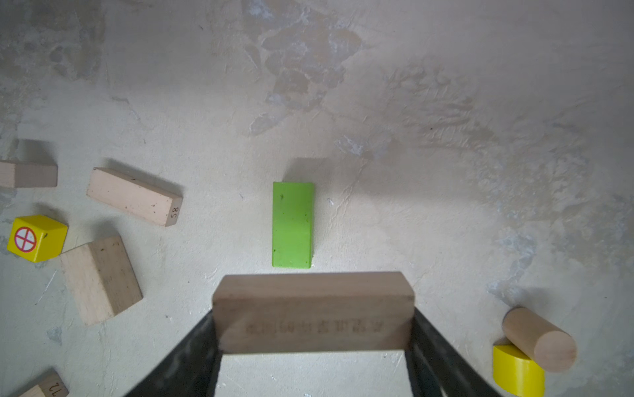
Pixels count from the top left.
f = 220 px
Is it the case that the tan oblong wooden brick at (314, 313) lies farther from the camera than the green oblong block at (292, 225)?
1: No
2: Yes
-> 1
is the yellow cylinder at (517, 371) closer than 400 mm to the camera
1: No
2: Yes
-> 2
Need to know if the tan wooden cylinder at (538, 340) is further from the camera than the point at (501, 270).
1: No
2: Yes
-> 1
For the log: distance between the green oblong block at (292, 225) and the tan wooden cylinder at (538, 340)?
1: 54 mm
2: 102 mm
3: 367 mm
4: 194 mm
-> 4
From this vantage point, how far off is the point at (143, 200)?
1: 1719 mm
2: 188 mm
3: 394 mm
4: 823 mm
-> 2
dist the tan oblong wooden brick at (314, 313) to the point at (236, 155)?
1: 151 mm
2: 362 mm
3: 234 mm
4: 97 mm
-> 1
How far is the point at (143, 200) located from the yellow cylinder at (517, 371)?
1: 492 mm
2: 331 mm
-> 2
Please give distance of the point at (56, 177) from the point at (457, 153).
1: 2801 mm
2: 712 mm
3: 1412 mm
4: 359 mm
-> 4
